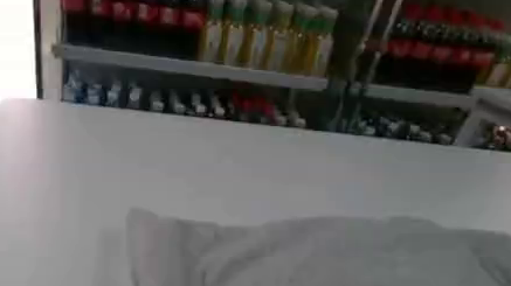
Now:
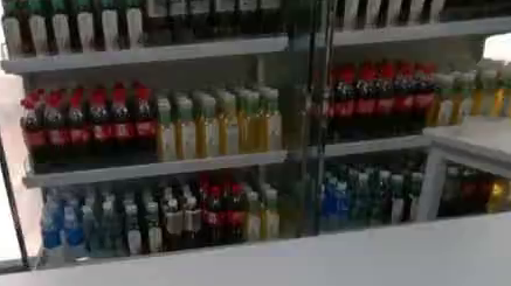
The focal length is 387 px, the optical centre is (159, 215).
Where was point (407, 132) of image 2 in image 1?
[452, 89]
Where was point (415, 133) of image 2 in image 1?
[461, 91]
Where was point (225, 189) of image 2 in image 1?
[254, 107]
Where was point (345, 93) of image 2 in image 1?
[405, 31]
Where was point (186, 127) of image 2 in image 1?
[234, 29]
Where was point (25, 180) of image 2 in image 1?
[54, 47]
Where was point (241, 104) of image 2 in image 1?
[297, 17]
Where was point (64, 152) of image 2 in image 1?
[102, 26]
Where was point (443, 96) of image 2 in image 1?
[500, 58]
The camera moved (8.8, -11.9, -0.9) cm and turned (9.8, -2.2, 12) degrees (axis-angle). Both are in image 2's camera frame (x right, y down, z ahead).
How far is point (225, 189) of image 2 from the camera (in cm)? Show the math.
In image 1: (254, 107)
Lens distortion: small
Without the rotation = (254, 107) rotated by (-9.8, 2.2, -12) degrees = (249, 156)
Shift in y = 156 - 189 = -33 px
Pixels from centre = 156 - 215 = -59 px
Depth = (focal length * move down - pixels from centre * move ahead) / shift = (387 * (-11.9) - (-59) * (-0.9)) / (-33) = (-4605.3 - 53.1) / (-33) = -4658.4 / (-33) = 141.2 cm
